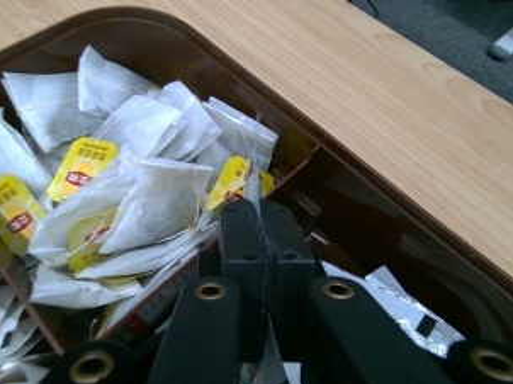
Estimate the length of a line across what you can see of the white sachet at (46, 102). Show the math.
Physical size ~ 3.1 cm
Edges: (20, 118), (76, 86)
Apparent size = sqrt((76 - 20)**2 + (118 - 86)**2) = 64 px
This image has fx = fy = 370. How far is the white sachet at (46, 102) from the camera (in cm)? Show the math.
Distance from the camera = focal length * physical size / apparent size = 370 * 3.1 / 64 = 17.9 cm
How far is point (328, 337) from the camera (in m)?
0.06
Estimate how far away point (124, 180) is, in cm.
14.6
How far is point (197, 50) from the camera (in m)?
0.18
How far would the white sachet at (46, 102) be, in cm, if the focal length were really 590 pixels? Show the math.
Distance from the camera = focal length * physical size / apparent size = 590 * 3.1 / 64 = 28.6 cm
